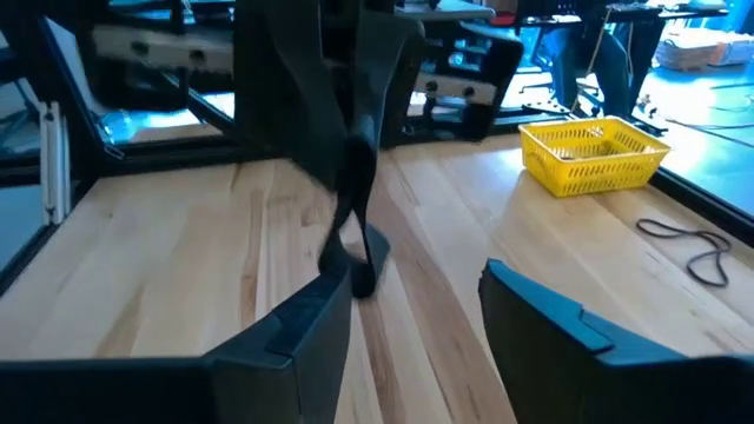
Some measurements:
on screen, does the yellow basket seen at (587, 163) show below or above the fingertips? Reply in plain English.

The yellow basket seen at (587, 163) appears above the fingertips in the picture.

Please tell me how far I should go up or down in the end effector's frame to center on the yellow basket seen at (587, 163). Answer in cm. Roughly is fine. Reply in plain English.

For the arm to point straight at the yellow basket seen at (587, 163), its up/down shift in the end effector's frame is 5 cm down.

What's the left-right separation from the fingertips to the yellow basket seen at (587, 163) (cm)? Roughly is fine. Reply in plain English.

The sideways correction needed to align the end effector with the yellow basket seen at (587, 163) is 22 cm right.

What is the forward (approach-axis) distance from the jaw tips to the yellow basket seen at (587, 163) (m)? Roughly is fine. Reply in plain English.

The yellow basket seen at (587, 163) lies ahead of the gripper tips, along the gripper axis, by 0.34 m.

